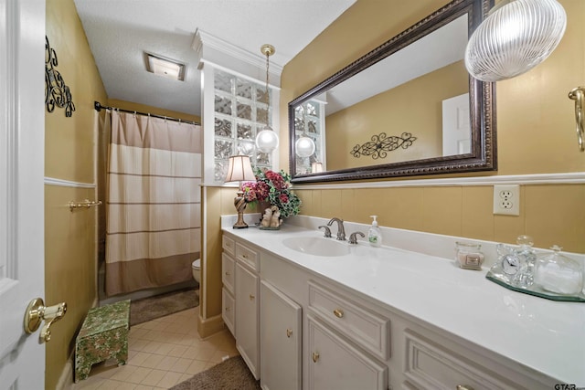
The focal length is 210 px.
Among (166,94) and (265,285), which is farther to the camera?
(166,94)

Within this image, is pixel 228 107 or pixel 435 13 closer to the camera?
pixel 435 13

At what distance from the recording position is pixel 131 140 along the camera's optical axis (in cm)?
217

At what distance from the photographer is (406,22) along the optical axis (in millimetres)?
1072

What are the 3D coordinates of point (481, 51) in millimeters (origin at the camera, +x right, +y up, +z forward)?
(576, 438, 637)

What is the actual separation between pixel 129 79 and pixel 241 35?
1442 millimetres

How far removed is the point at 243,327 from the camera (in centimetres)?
130

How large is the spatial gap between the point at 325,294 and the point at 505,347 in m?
0.44

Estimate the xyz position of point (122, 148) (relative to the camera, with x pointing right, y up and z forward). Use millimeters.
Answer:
(-1721, 473, 2119)

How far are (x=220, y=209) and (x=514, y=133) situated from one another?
170 centimetres

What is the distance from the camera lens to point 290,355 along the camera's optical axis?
886 millimetres

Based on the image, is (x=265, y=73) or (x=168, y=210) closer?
(x=265, y=73)

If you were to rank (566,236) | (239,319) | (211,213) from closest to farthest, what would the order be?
(566,236)
(239,319)
(211,213)

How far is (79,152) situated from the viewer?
1.46 meters

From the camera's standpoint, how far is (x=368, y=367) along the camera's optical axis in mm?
581

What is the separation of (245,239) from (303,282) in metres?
0.55

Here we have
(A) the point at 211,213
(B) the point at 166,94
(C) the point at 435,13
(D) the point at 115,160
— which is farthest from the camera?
(B) the point at 166,94

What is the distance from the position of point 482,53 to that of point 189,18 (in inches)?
67.8

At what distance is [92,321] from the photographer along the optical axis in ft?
4.66

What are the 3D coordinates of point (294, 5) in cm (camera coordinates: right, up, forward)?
(1, 124, 136)

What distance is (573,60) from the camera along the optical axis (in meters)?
0.65

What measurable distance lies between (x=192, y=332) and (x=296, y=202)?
4.42ft

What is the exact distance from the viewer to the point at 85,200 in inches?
61.4
